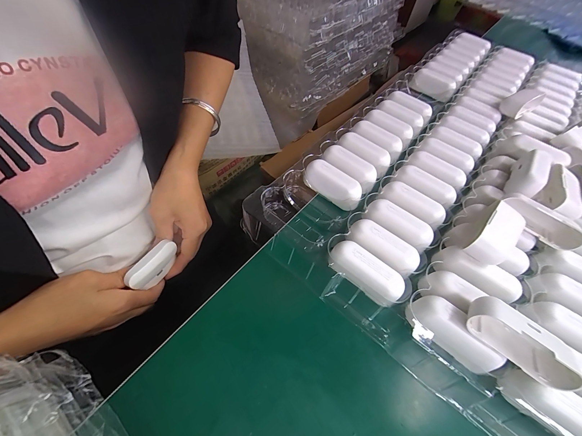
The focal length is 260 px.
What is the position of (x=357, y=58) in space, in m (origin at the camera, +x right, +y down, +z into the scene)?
(0.242, -0.586, 0.936)

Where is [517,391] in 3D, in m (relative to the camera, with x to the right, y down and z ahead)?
(0.147, 0.113, 0.166)

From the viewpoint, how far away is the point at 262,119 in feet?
2.19

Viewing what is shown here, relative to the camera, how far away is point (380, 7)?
833 millimetres

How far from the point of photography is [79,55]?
0.538ft

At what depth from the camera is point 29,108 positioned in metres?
0.16

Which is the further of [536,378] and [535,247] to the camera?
[535,247]

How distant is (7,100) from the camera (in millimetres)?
152

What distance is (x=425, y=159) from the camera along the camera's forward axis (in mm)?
276

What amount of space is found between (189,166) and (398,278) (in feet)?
0.86

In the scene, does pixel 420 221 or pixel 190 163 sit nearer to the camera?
pixel 420 221

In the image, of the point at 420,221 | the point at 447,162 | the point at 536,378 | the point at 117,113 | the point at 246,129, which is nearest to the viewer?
the point at 536,378

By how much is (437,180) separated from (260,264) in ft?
0.64

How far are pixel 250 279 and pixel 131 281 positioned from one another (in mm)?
155

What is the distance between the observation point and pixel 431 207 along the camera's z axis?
0.24 meters

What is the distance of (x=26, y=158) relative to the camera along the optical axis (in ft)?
0.55

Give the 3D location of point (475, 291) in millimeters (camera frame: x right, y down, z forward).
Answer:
(143, 57, 197)

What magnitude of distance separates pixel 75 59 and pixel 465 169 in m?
0.35

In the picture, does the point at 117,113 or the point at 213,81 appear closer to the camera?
the point at 117,113

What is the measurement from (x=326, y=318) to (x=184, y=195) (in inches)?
8.47

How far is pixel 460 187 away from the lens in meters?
0.26

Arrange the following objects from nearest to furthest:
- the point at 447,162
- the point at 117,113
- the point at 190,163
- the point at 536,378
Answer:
the point at 536,378
the point at 117,113
the point at 447,162
the point at 190,163
